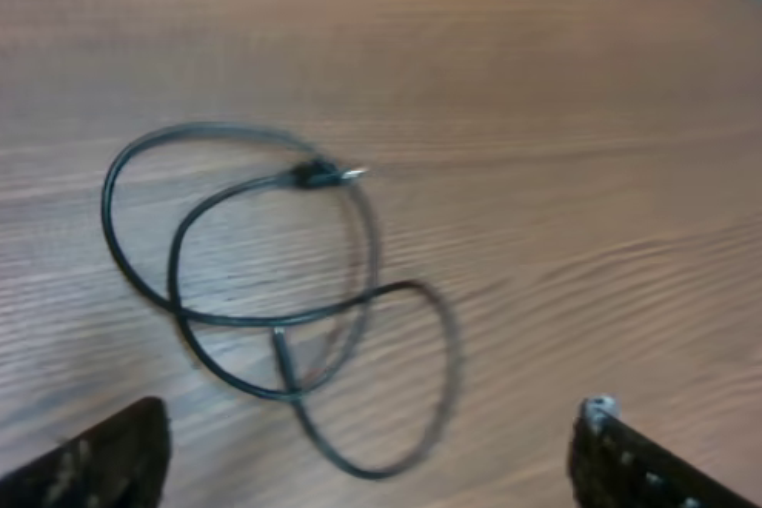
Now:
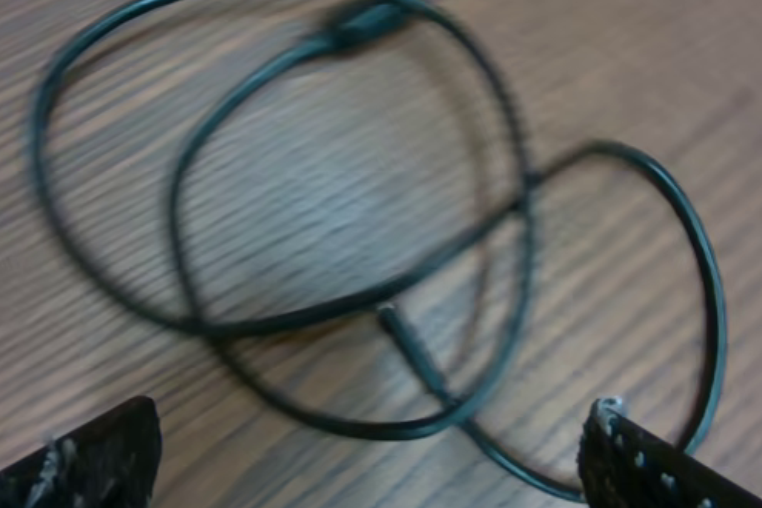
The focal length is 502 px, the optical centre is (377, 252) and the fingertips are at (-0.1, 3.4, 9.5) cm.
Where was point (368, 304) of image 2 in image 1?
[271, 325]
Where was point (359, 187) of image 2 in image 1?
[285, 262]
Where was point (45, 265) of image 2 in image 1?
[89, 245]
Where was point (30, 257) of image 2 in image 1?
[81, 238]
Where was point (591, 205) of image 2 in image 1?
[405, 315]
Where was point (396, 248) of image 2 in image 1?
[293, 302]
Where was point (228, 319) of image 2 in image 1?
[194, 310]
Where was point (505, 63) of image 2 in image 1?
[384, 224]
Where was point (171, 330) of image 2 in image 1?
[157, 306]
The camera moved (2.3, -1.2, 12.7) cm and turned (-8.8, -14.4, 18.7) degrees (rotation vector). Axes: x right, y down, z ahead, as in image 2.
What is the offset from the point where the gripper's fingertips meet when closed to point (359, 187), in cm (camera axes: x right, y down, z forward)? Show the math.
Same point in image 1: (285, 262)
Lens distortion: small
Without the rotation = (285, 262) rotated by (8.8, 14.4, -18.7) degrees = (406, 194)
Parallax in x = 406 - 359 = 47 px
Pixels from centre = 406 - 377 = 29 px
Depth = (focal length * move right - pixels from centre * move ahead) / parallax = (502 * 2.3 - 29 * 12.7) / 47 = (1154.6 - 368.3) / 47 = 786.3 / 47 = 16.7 cm
Right of the camera = (x - centre x) * depth / focal length = (359 - 377) * 16.7 / 502 = -0.6 cm
Down from the camera = (y - centre y) * depth / focal length = (187 - 252) * 16.7 / 502 = -2.2 cm
Offset = (right, down, depth) - fingertips = (-0.6, -2.2, 16.7) - (-0.1, 3.4, 9.5) = (-0.5, -5.6, 7.2) cm
Between the fingers? no
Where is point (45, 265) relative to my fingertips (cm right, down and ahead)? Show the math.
Same point in image 1: (89, 245)
Lens distortion: small
Without the rotation = (89, 245) rotated by (8.8, 14.4, -18.7) degrees = (236, 238)
Parallax in x = 236 - 45 = 191 px
Pixels from centre = 236 - 377 = -141 px
Depth = (focal length * move right - pixels from centre * move ahead) / parallax = (502 * 2.3 - (-141) * 12.7) / 191 = (1154.6 - (-1790.7)) / 191 = 2945.3 / 191 = 15.4 cm
Right of the camera = (x - centre x) * depth / focal length = (45 - 377) * 15.4 / 502 = -10.2 cm
Down from the camera = (y - centre y) * depth / focal length = (265 - 252) * 15.4 / 502 = 0.4 cm
Offset = (right, down, depth) - fingertips = (-10.2, 0.4, 15.4) - (-0.1, 3.4, 9.5) = (-10.1, -3.0, 5.9) cm
Between the fingers? no
